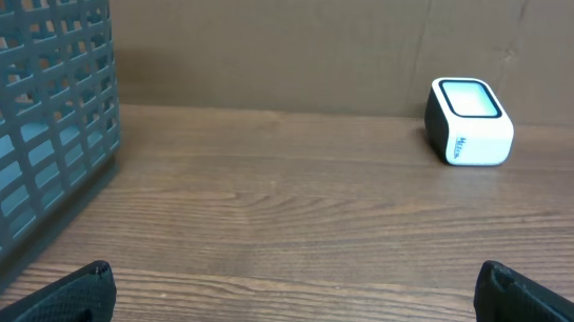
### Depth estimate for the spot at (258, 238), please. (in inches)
13.6in, roughly.

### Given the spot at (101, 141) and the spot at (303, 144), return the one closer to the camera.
The spot at (101, 141) is closer to the camera.

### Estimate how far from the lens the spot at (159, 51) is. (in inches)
Roughly 24.1in.

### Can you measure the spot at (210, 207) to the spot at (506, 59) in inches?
Estimated: 20.7in.

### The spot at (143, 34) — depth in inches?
Depth: 23.7in.

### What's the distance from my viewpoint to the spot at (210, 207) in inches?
Looks like 15.2in.

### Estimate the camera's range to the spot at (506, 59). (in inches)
Somewhere near 21.8in.

